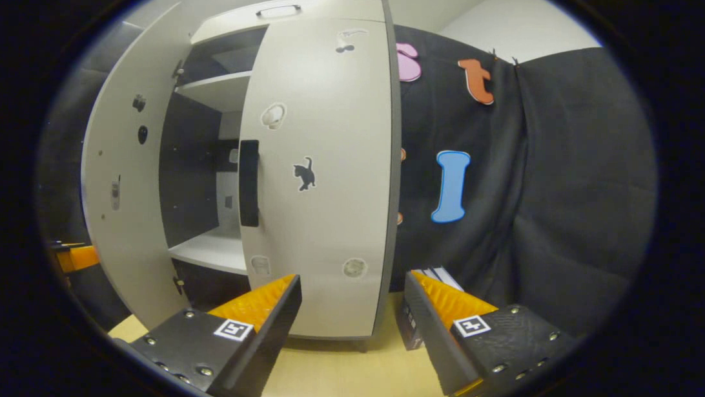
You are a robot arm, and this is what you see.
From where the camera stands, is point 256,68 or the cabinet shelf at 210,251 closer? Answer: Point 256,68 is nearer the lens.
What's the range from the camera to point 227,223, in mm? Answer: About 612 millimetres.
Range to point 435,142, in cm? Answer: That's 71.2 centimetres.
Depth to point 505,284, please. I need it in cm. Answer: Maybe 77.3 centimetres.
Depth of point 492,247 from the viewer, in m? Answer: About 0.815 metres from the camera.
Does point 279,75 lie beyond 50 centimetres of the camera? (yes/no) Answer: No
